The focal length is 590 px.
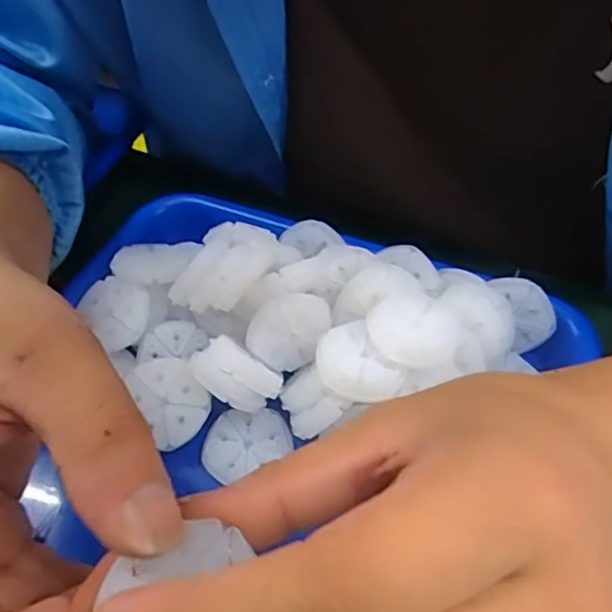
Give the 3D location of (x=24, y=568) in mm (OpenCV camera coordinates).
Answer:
(-86, 80, 181)

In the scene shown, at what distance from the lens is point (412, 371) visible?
0.243 meters

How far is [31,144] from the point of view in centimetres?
26.9

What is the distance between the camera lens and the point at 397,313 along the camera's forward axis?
25.3 centimetres

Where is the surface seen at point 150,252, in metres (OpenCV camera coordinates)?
(-0.081, -0.028, 0.308)

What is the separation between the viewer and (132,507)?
0.132 m

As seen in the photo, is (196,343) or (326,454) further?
(196,343)

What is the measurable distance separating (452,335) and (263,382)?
8.3 cm

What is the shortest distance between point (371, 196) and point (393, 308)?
0.093 metres

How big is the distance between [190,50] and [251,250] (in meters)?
0.107

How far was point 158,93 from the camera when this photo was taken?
31.5cm

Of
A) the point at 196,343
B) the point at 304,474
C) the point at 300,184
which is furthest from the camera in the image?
the point at 300,184

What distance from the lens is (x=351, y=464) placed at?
15.8cm

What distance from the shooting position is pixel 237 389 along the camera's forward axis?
9.94 inches

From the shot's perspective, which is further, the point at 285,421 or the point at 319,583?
the point at 285,421

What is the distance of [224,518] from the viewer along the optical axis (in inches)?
6.06

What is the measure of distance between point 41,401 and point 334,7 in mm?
206

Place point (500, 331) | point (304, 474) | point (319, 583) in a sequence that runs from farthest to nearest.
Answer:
point (500, 331) > point (304, 474) > point (319, 583)

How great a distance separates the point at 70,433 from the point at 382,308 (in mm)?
148

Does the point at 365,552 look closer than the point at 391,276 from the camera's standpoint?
Yes

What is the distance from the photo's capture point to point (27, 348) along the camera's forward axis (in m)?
0.152

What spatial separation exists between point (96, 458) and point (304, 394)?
0.423 feet

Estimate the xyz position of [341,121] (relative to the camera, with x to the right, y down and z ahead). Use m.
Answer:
(0.018, -0.092, 0.296)
